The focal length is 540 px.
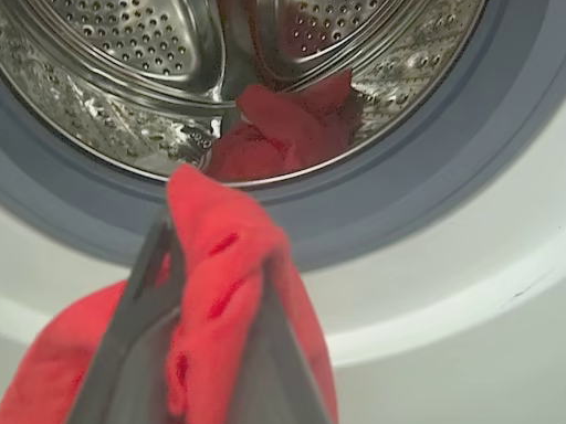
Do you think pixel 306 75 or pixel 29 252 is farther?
pixel 306 75

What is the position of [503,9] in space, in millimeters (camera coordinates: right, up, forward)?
(115, 107, 297)

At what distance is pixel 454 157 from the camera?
1.032 feet

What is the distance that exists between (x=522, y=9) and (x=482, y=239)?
13.9 centimetres

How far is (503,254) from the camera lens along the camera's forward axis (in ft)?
1.188

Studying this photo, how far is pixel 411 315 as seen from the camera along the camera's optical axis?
1.281ft

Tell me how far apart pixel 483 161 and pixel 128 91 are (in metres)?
0.480

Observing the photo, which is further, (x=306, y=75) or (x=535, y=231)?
(x=306, y=75)

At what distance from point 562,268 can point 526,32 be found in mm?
149

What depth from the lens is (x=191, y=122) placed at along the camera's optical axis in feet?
2.201

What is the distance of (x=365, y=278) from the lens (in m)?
0.370

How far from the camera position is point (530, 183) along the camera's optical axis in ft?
1.077

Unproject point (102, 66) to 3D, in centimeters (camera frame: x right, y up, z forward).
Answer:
(-22.4, 18.0, 64.8)

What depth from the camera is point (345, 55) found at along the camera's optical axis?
2.204 ft

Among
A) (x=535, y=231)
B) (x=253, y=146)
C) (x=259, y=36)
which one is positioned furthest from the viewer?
(x=259, y=36)

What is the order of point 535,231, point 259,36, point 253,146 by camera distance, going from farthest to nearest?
point 259,36 > point 253,146 > point 535,231

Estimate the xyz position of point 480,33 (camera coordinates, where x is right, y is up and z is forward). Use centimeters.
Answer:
(10.9, 10.0, 31.7)

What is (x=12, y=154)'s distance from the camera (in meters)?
0.292

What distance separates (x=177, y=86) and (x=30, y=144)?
1.235 feet

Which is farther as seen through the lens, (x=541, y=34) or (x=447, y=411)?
(x=447, y=411)

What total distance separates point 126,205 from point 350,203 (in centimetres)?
14.6

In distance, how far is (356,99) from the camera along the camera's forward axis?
63.4 cm

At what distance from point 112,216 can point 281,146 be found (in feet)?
0.711
